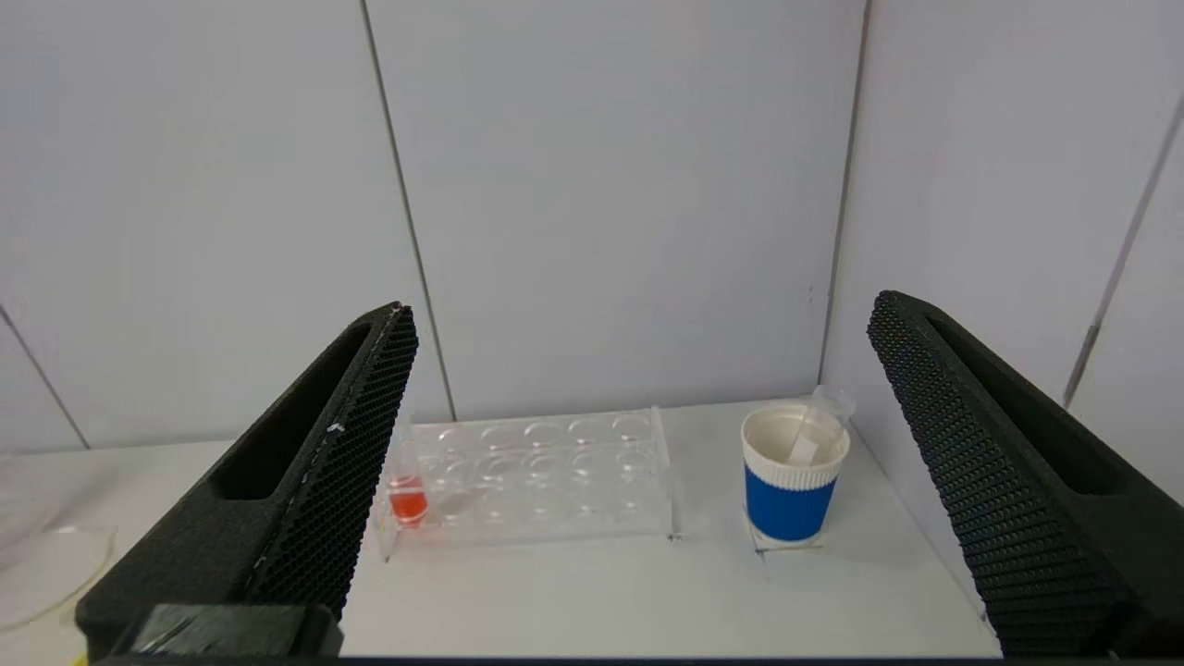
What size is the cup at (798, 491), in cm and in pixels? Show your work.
True size ~ 10.5 cm
Endpoints: (793, 404), (802, 541)
Size in pixels = sqrt((802 - 793)**2 + (541 - 404)**2) = 137 px
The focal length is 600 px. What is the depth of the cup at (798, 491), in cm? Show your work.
Distance from the camera = focal length * true size / size in pixels = 600 * 10.5 / 137 = 46.0 cm
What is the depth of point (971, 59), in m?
0.37
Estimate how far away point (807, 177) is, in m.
0.55
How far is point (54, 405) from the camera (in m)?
0.62
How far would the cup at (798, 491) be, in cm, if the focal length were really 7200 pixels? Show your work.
Distance from the camera = focal length * true size / size in pixels = 7200 * 10.5 / 137 = 551.8 cm
